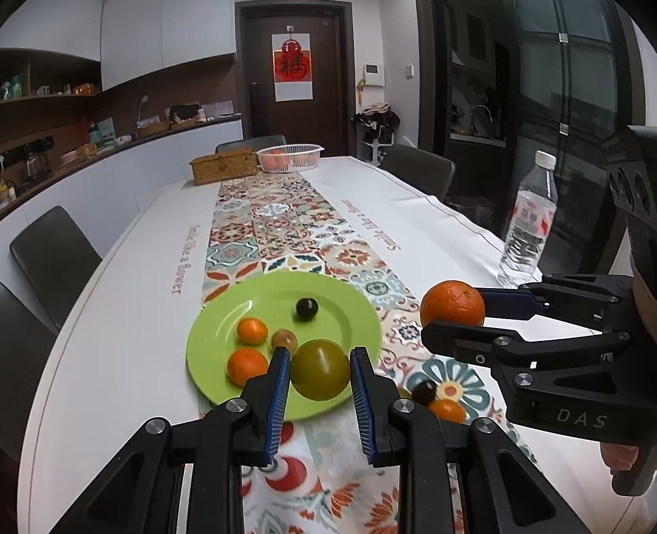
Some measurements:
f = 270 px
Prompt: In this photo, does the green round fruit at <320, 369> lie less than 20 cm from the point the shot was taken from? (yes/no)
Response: yes

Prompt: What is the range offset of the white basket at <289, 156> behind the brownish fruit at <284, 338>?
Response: 67.2 cm

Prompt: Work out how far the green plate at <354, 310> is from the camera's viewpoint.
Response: 31.8 cm

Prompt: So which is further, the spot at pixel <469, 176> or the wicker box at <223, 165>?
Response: the spot at pixel <469, 176>

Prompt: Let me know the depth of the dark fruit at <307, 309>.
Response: 31.1 cm

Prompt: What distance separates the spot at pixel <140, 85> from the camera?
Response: 134.3 cm

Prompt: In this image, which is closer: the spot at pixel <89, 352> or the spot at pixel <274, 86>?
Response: the spot at pixel <89, 352>

